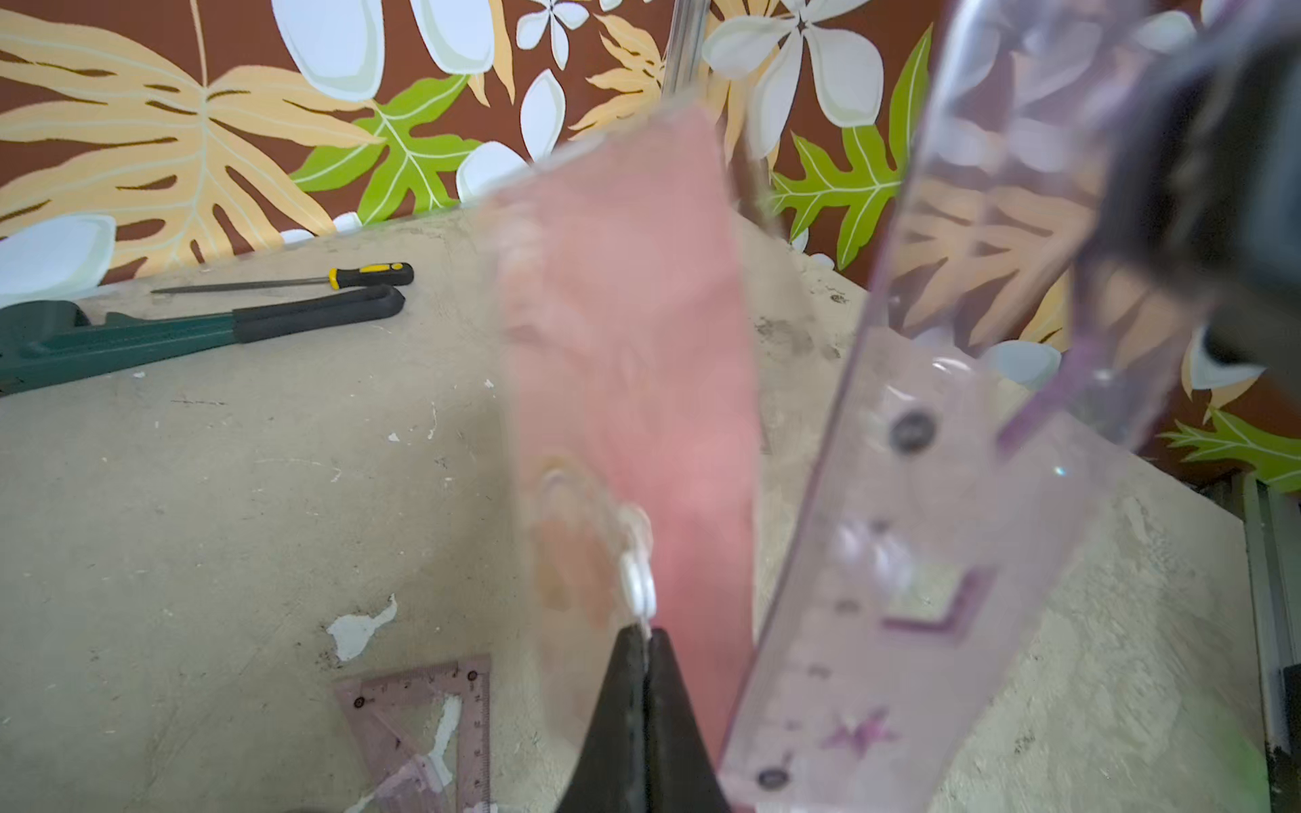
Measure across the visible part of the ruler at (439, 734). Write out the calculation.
Actual span ≈ 5.6 cm
Opposite edges: (354, 734), (489, 734)
Span in pixels = 489 - 354 = 135 px
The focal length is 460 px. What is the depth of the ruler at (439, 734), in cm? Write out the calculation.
Depth = focal length * actual span / span in pixels = 460 * 5.6 / 135 = 19.1 cm
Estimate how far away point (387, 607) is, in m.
0.228
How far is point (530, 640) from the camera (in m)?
0.230
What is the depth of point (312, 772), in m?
0.185
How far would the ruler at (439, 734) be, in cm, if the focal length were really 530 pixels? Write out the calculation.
Depth = focal length * actual span / span in pixels = 530 * 5.6 / 135 = 22.0 cm
